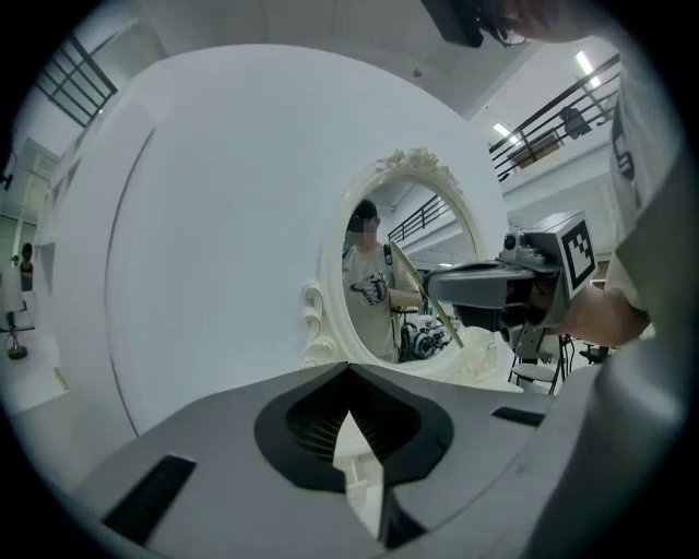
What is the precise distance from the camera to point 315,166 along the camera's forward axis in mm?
406

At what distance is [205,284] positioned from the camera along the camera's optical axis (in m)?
0.359

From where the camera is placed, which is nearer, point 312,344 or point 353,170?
point 312,344

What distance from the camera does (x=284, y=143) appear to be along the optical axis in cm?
39.9

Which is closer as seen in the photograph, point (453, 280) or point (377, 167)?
point (453, 280)

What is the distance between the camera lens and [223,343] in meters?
0.358

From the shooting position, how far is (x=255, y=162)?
386 mm

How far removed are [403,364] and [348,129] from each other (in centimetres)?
75.8

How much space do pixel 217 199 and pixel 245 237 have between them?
160 mm

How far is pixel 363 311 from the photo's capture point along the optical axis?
428 millimetres

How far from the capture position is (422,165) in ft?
1.356

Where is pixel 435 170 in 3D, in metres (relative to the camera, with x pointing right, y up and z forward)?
(0.269, 0.334, 0.421)

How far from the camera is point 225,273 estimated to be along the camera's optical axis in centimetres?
36.8

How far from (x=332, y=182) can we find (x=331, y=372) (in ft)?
1.476

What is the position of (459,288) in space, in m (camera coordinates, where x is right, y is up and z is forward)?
(0.104, -0.009, 0.137)

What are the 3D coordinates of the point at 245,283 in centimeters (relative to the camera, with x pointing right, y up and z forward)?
(-25.7, -1.2, 37.4)

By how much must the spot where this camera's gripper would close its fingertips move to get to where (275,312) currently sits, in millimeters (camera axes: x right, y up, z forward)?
(-186, -31, 274)

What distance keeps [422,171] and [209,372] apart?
85.6cm

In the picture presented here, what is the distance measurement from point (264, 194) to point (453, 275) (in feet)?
1.515

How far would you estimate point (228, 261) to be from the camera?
370 mm

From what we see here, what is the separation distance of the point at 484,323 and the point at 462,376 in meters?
0.402

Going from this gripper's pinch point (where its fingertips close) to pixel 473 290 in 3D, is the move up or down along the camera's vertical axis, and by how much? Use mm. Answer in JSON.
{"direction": "up", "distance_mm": 42}

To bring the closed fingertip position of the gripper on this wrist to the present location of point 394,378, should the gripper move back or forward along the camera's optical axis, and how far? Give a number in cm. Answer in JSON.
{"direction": "back", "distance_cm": 2.8}

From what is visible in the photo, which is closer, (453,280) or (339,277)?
(453,280)

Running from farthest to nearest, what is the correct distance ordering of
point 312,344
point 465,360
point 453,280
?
point 465,360
point 312,344
point 453,280

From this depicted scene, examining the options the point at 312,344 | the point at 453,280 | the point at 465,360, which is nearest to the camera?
the point at 453,280

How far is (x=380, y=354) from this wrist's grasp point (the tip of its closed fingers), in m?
0.360
